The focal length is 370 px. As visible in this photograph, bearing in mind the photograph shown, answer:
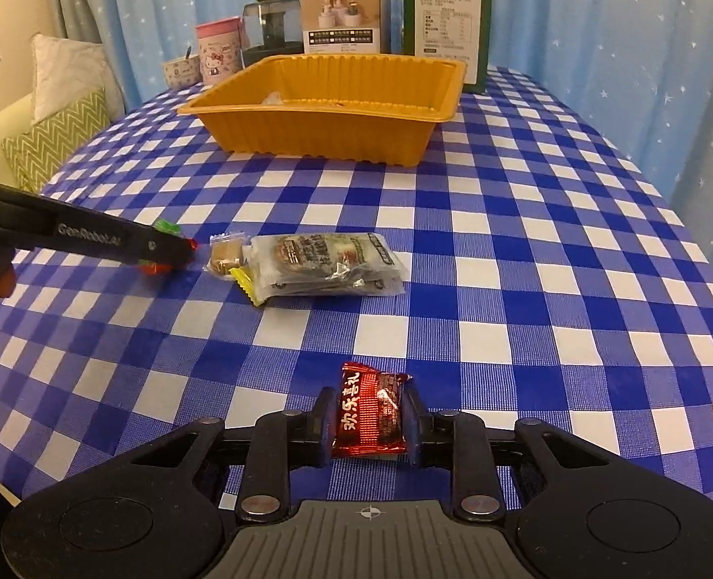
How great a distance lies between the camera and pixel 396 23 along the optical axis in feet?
1.742

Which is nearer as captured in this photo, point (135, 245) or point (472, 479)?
point (472, 479)

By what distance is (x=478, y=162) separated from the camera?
1.106 feet

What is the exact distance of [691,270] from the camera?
22.1 centimetres

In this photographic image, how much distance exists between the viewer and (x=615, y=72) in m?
0.581

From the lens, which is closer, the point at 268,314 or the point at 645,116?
the point at 268,314

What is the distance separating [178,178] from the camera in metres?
0.349

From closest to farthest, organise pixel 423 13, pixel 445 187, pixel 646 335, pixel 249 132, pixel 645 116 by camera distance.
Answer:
pixel 646 335
pixel 445 187
pixel 249 132
pixel 423 13
pixel 645 116

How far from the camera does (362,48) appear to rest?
53.5 cm

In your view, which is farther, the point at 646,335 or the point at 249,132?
the point at 249,132

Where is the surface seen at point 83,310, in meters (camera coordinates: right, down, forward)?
(-0.203, 0.013, 0.224)

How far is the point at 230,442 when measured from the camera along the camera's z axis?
0.269 feet

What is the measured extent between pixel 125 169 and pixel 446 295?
415 mm

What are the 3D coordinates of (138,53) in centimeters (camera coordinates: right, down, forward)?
(-79.2, -86.2, 98.3)

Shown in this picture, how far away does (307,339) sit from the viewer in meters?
0.200

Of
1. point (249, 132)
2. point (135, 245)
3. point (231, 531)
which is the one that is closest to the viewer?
point (231, 531)

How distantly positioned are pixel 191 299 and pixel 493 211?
0.229m

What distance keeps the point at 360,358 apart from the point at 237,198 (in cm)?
19.5

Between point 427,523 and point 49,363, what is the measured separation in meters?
0.265

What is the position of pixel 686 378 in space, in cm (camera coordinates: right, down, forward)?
(20.1, 5.2, 15.8)

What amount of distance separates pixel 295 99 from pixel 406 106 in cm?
15.5

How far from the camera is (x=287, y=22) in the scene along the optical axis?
563mm

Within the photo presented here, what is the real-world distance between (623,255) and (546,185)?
103 mm
